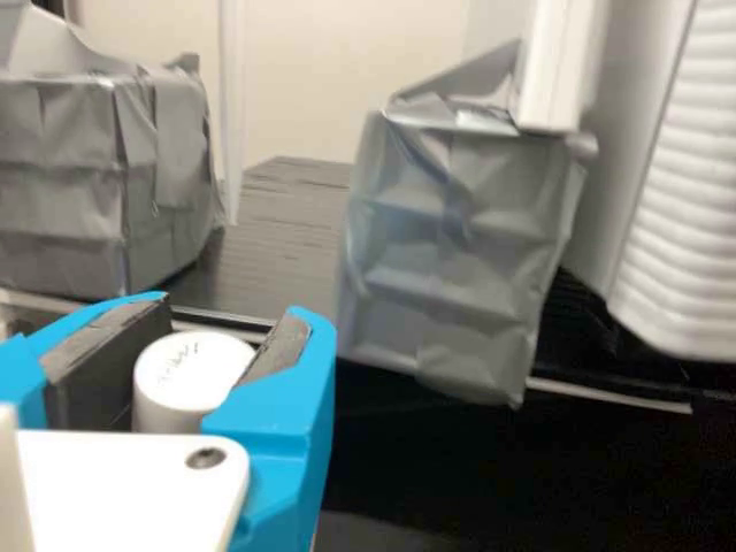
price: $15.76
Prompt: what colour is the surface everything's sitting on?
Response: mostly black

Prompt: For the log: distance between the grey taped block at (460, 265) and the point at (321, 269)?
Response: 6.0 in

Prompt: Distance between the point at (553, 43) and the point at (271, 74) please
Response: 27.0 in

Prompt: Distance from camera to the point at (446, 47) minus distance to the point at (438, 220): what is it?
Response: 19.7 in

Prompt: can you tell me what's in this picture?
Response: a blue gripper is holding a small white cylinder, with silvery taped boxes and a ridged white object behind it.

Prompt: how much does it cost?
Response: it costs $15.76.

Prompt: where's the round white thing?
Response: between the gripper's jaws

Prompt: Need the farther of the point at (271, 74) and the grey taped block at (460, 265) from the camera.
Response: the point at (271, 74)

